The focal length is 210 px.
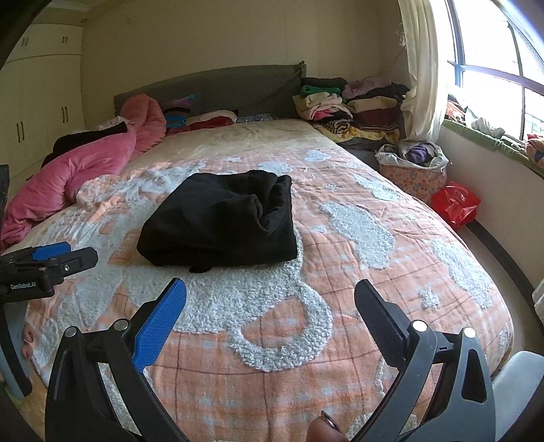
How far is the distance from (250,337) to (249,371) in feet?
0.112

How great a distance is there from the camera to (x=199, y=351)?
153mm

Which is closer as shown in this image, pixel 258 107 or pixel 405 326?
pixel 405 326

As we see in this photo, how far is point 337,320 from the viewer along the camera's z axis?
175mm

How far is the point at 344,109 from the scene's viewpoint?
4.548 ft

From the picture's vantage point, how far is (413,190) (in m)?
1.131

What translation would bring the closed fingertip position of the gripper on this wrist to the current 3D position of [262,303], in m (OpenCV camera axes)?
(-0.009, 0.044, 0.070)

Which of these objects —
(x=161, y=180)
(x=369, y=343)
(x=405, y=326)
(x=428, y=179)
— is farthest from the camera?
(x=428, y=179)

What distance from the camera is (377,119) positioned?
1.388 metres

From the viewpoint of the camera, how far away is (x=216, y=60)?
1.644 metres

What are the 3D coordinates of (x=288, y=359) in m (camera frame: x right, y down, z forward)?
(0.015, 0.113, 0.147)

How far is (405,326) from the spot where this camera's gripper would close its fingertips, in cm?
8.5

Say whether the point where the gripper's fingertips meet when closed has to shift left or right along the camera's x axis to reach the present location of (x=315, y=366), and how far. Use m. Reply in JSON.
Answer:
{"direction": "right", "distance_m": 0.036}

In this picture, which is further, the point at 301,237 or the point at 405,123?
the point at 405,123

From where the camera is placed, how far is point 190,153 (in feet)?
2.669

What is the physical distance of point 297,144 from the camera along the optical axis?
2.748ft

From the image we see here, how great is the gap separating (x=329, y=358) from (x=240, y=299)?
106mm

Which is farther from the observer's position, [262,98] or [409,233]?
[262,98]

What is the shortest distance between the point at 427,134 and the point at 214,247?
5.391ft

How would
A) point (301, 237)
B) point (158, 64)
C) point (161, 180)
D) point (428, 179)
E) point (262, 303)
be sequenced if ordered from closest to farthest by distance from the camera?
1. point (262, 303)
2. point (301, 237)
3. point (161, 180)
4. point (428, 179)
5. point (158, 64)

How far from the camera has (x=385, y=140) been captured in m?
1.420

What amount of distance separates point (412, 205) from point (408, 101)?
156.1 centimetres

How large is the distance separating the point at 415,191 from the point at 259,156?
108.5 centimetres

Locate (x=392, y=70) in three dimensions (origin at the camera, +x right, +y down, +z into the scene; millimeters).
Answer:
(1199, -1498, 1361)

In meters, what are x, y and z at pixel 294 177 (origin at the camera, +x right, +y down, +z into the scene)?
(0.057, -0.108, 0.482)

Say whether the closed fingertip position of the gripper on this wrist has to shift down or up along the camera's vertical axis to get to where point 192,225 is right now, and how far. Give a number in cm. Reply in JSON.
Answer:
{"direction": "up", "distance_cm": 3.4}

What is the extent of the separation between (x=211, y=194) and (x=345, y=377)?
27.7 cm
